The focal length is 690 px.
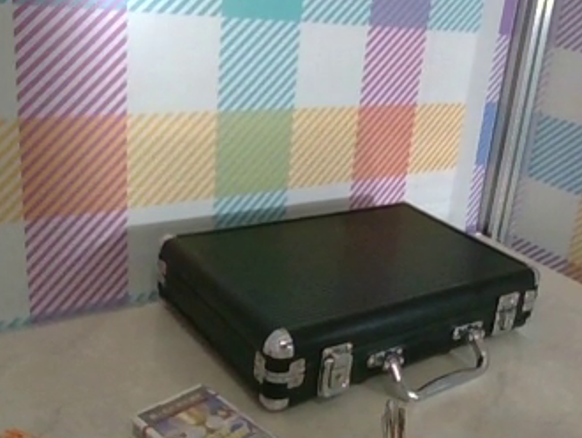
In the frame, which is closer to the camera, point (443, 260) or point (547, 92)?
point (443, 260)

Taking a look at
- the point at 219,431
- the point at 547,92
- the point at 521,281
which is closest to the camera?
the point at 219,431

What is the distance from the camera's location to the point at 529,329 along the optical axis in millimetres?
658

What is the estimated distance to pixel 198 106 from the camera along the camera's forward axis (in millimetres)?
665

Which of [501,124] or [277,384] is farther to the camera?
[501,124]

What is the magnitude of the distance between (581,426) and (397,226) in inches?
10.76

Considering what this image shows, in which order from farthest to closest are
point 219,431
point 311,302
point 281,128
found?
point 281,128 → point 311,302 → point 219,431

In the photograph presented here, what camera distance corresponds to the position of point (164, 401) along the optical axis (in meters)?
0.49

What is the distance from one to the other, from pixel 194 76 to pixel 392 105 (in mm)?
251

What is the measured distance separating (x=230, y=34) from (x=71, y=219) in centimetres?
21.9

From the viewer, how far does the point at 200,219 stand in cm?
70.7

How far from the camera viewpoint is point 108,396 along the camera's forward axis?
0.52 metres

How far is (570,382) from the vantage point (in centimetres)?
57.5

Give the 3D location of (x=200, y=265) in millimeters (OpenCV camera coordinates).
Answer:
(-73, 38, 583)

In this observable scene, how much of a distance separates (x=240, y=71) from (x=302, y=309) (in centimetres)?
26.4

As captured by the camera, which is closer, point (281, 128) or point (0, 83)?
point (0, 83)

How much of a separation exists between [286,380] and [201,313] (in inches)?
4.43

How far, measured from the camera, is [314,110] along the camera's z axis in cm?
73.9

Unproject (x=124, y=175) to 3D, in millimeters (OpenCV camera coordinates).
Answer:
(-147, -39, 648)

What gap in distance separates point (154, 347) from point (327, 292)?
0.15 metres

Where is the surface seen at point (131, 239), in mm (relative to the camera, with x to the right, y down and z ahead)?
(-146, 19, 672)

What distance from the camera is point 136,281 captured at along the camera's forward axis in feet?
2.27

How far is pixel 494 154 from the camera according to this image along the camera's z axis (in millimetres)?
920
